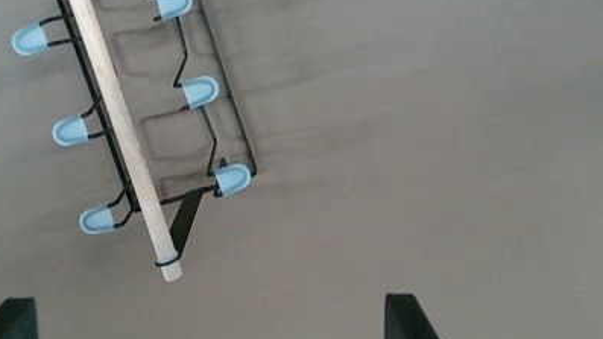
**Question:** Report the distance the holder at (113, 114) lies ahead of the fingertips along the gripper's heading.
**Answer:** Around 241mm forward.

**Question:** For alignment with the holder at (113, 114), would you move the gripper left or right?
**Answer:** Going by the photo, left.

